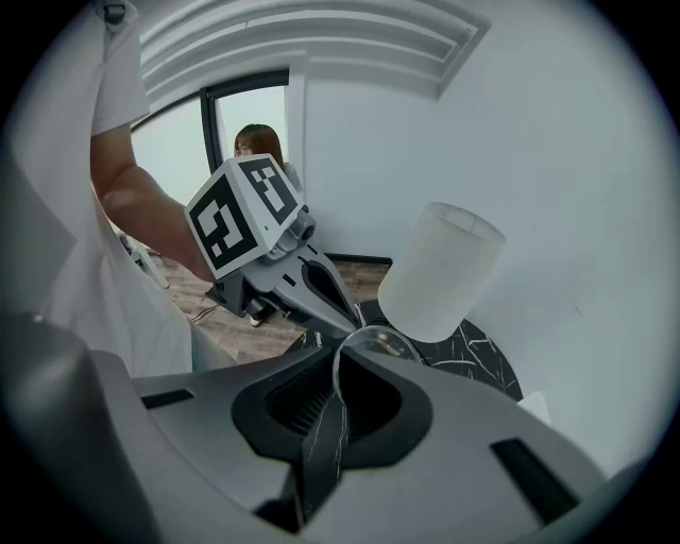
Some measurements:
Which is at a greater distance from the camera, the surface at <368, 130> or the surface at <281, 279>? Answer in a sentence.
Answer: Of the surface at <368, 130> and the surface at <281, 279>, the more remote from the camera is the surface at <368, 130>.
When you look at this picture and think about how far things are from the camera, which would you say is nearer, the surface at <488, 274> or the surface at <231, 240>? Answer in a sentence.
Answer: Of the surface at <231, 240> and the surface at <488, 274>, the one nearer the lens is the surface at <231, 240>.
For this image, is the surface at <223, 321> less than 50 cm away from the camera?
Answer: no
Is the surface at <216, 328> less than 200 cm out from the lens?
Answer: yes
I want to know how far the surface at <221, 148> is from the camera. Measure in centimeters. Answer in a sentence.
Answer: Seen from the camera, the surface at <221, 148> lies at a depth of 102.7 cm.
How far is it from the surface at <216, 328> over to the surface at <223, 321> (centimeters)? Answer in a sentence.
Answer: The distance from the surface at <216, 328> to the surface at <223, 321> is 8.7 cm.
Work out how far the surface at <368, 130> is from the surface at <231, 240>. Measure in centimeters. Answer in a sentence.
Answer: The surface at <368, 130> and the surface at <231, 240> are 129.6 cm apart.
